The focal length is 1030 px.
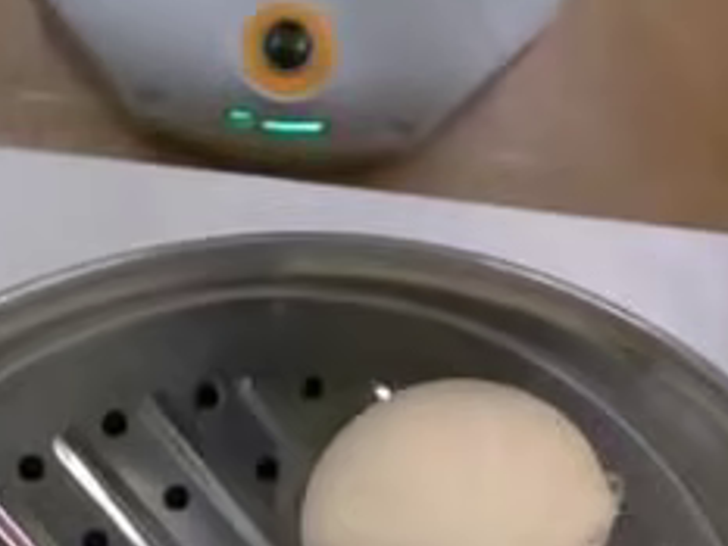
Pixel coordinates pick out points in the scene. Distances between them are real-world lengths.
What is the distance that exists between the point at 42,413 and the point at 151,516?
0.124ft

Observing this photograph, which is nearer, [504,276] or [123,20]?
[504,276]

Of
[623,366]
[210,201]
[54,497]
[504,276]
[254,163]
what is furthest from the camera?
[254,163]

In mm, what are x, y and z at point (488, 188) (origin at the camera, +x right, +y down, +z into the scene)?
(149, -98, 1232)

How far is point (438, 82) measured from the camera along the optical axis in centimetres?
100.8

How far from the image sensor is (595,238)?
1.469 feet

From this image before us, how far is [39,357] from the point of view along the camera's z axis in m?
0.255

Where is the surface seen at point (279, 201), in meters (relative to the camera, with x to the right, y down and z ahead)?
(-0.034, -0.028, 0.425)

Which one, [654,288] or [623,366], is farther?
[654,288]

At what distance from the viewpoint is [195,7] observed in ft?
3.151

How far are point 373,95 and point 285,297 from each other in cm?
75.8

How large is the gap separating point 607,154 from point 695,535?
102.8cm

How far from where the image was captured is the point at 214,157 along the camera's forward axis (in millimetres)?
1105

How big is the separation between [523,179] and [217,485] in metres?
1.015

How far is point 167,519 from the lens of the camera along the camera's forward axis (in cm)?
26.3

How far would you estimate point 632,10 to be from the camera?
1291mm

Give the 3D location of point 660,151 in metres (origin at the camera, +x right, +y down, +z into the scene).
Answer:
(0.369, -0.149, 1.276)

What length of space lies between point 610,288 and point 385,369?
203mm

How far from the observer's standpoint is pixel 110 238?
41.1 centimetres

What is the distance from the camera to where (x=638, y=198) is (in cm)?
126.4

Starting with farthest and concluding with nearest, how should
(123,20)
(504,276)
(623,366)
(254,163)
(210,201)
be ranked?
(254,163), (123,20), (210,201), (623,366), (504,276)

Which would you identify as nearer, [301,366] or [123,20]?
[301,366]

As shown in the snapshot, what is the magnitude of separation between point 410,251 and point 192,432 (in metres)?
0.091
